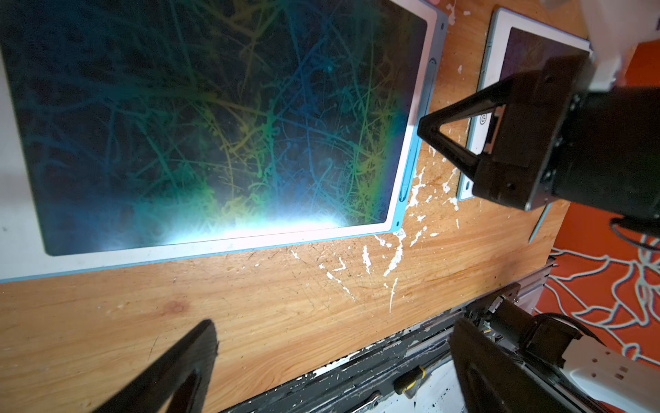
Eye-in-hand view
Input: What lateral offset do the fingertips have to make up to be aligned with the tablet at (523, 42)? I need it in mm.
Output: The left/right displacement of the tablet at (523, 42) relative to the tool tip is 218 millimetres to the right.
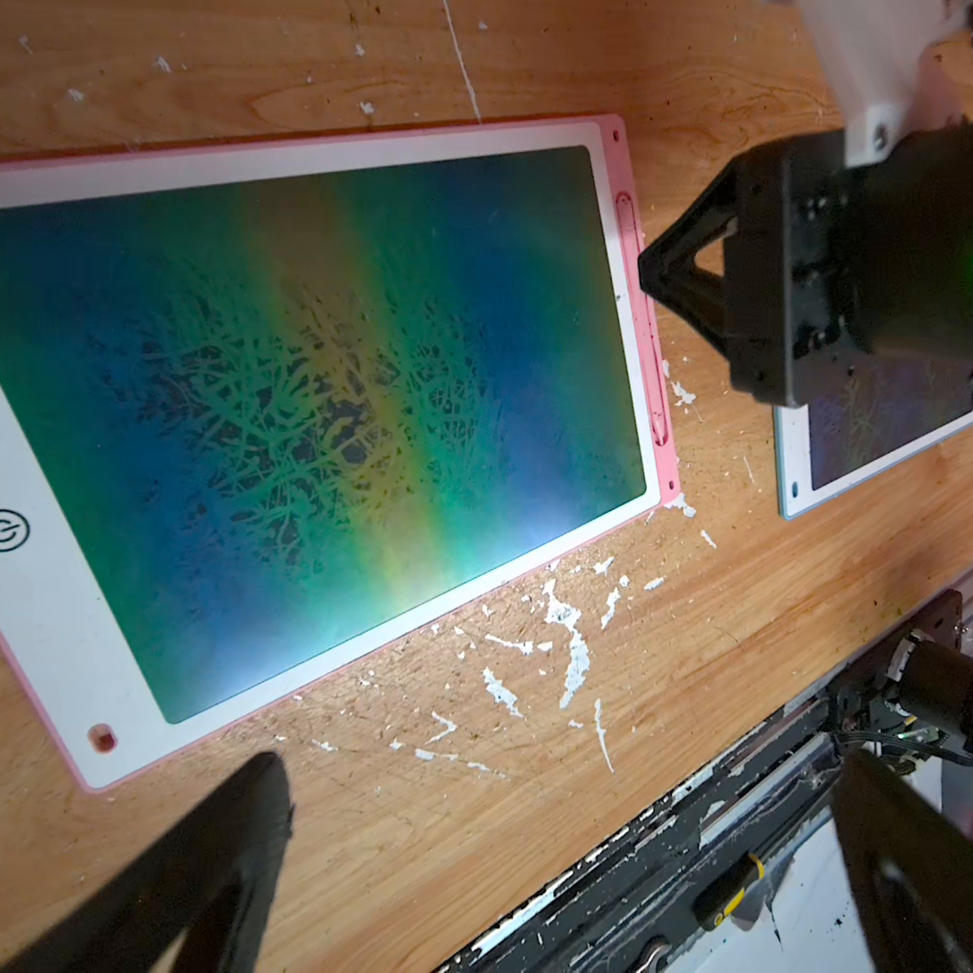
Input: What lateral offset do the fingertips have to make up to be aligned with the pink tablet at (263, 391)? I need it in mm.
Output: The left/right displacement of the pink tablet at (263, 391) relative to the tool tip is 111 millimetres to the left.
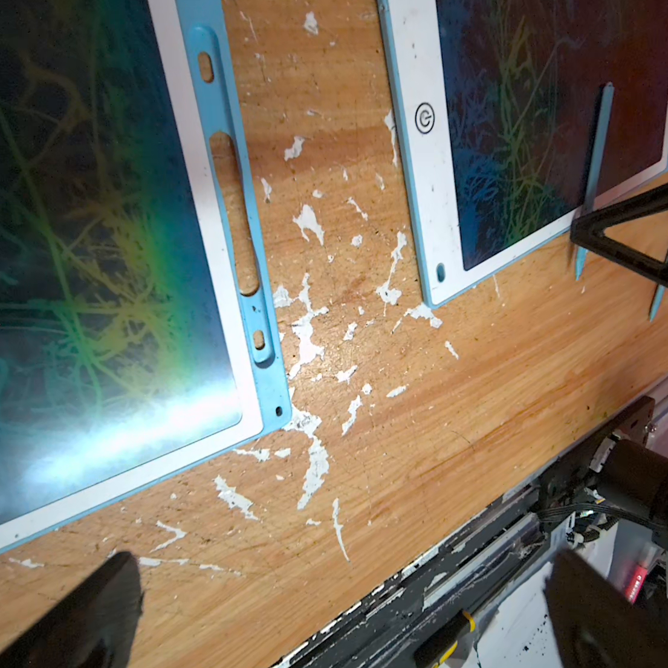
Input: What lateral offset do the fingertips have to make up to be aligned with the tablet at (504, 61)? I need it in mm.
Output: The left/right displacement of the tablet at (504, 61) relative to the tool tip is 88 millimetres to the right.
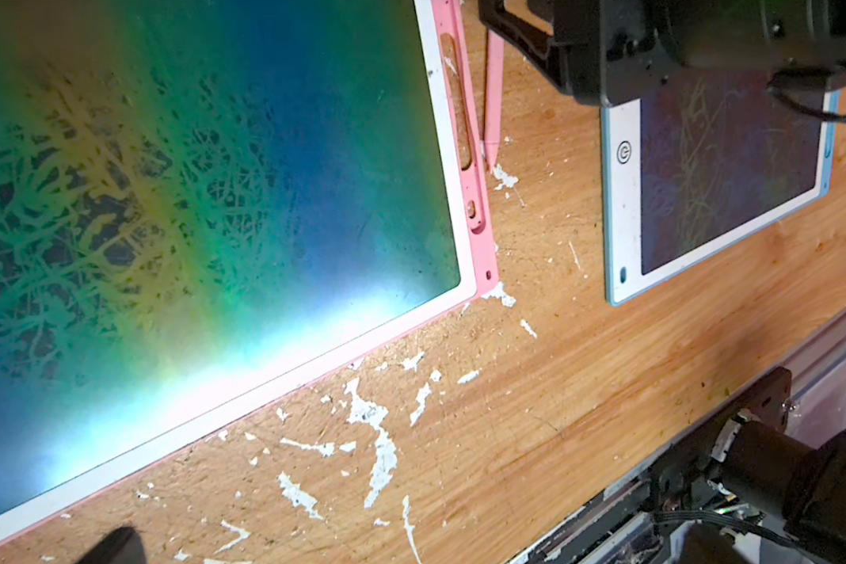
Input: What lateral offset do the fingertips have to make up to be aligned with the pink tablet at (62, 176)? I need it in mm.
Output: The left/right displacement of the pink tablet at (62, 176) relative to the tool tip is 117 millimetres to the left.
